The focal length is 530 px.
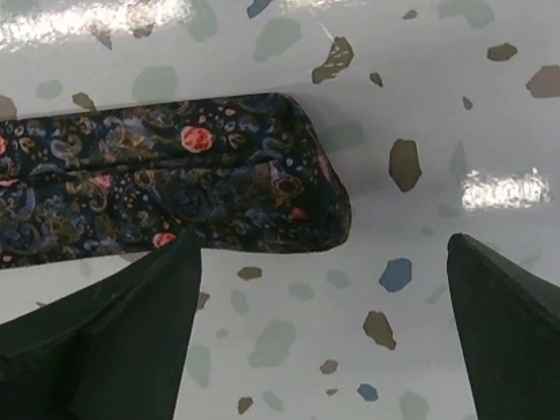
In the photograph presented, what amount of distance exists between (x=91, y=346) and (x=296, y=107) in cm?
12.9

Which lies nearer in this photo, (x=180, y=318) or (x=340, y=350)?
(x=180, y=318)

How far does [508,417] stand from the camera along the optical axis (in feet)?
0.329

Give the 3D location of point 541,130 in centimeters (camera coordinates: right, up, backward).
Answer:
(9.7, 2.9, -18.7)

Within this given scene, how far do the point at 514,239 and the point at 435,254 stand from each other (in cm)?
3.1

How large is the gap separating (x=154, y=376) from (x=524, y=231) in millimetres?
149

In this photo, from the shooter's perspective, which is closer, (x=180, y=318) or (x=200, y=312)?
(x=180, y=318)

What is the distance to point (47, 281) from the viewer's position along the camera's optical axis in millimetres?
244

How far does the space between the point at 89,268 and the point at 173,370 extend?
12.3 cm

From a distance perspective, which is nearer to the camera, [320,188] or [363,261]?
[320,188]

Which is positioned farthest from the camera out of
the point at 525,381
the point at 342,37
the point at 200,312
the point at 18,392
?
the point at 200,312

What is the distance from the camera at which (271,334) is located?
232 millimetres

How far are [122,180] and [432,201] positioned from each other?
119mm

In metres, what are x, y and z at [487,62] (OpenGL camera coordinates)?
(0.075, 0.053, -0.183)

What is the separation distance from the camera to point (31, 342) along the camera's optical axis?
0.256 ft

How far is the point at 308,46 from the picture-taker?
0.193 meters

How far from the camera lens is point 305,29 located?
191 millimetres

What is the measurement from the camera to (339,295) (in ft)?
0.725

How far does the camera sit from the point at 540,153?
18.9 centimetres

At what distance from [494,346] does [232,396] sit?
6.37 inches

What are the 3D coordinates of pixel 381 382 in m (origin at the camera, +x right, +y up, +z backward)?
(0.044, -0.075, -0.230)

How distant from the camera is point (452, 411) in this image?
22.8cm

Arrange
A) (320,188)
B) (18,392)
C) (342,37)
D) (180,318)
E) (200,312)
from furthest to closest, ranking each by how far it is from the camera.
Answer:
1. (200,312)
2. (342,37)
3. (320,188)
4. (180,318)
5. (18,392)
